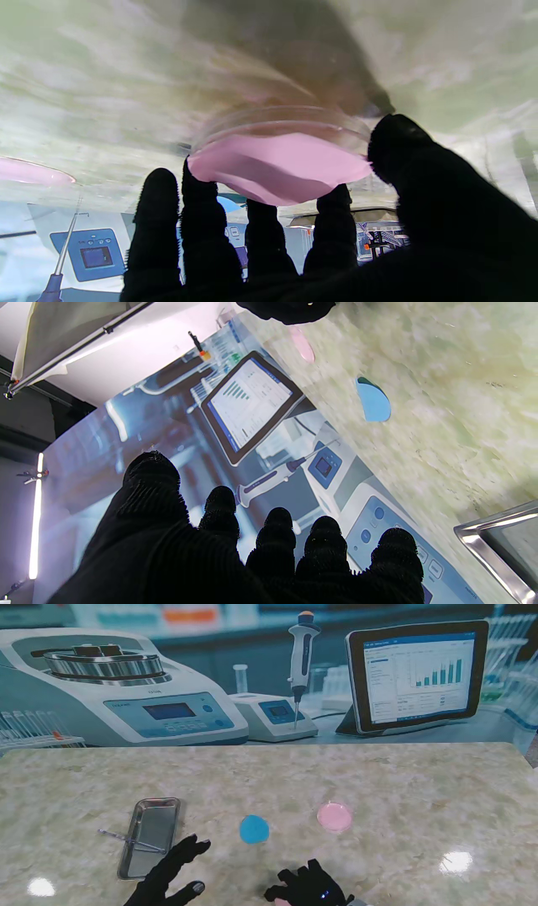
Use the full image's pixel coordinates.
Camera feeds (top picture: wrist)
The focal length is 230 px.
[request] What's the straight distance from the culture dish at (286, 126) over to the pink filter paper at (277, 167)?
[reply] 0.9 inches
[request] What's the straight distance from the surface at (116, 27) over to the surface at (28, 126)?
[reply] 4.1 inches
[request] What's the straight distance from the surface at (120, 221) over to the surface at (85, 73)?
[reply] 22.0 inches
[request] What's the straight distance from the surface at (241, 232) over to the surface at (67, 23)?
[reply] 29.0 inches
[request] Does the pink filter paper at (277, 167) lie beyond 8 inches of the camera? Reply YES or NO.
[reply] NO
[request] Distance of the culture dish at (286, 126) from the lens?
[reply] 3.2 inches
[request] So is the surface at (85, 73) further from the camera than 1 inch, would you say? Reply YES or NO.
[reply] YES
